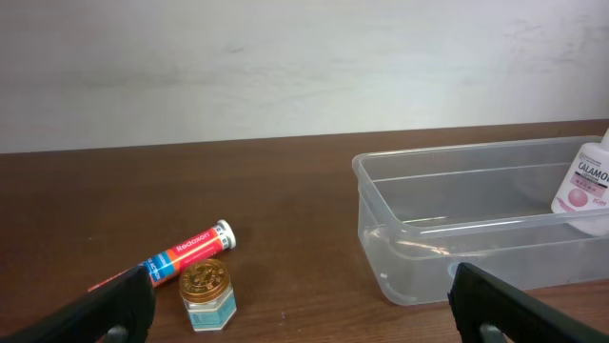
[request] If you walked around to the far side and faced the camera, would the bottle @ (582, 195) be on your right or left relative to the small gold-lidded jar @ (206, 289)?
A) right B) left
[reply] B) left
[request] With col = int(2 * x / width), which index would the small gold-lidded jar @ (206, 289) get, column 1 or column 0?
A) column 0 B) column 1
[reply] A) column 0
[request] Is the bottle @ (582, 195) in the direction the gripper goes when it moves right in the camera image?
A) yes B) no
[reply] A) yes
